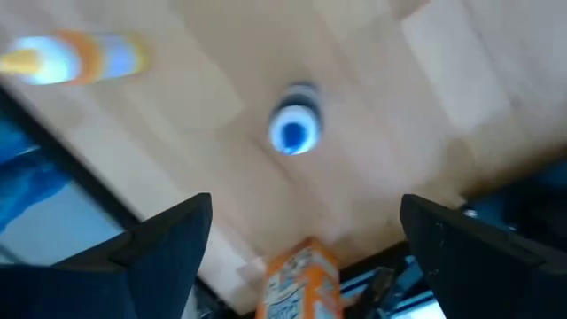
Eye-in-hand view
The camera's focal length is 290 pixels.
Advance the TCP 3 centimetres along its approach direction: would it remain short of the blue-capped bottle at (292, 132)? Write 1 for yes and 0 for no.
1
